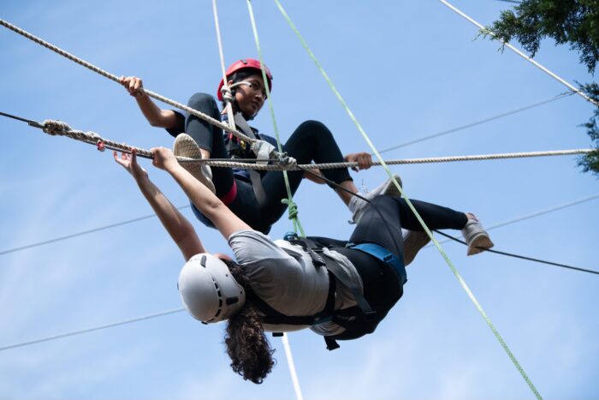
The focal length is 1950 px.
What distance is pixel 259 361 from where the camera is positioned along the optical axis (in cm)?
784

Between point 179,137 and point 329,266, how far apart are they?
105 cm

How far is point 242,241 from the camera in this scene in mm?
7855

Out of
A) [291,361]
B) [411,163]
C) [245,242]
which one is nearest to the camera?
[245,242]

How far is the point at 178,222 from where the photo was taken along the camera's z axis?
8.48m

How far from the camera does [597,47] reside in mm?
6965

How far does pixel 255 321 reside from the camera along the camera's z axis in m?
7.86

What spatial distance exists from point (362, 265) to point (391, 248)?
1.03 feet

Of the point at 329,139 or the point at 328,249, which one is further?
the point at 329,139

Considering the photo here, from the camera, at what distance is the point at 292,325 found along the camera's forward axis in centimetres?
832

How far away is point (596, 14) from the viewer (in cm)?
667

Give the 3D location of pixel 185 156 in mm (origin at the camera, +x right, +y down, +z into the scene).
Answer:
(-521, -199, 8883)

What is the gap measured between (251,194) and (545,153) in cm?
152

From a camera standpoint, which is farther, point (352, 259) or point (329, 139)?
point (329, 139)

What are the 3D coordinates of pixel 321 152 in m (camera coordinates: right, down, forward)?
(0.11, -0.25, 10.11)

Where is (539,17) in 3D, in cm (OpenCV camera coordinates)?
(93, -70, 752)

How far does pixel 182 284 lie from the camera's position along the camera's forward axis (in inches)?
310

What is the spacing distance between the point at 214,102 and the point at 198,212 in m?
0.56

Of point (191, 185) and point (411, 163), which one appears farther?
point (411, 163)

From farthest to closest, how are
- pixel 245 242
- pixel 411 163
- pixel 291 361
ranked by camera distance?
pixel 291 361 → pixel 411 163 → pixel 245 242

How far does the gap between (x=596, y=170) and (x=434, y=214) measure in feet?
8.79

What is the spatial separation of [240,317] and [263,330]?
9.7 inches

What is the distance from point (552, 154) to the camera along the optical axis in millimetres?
9969
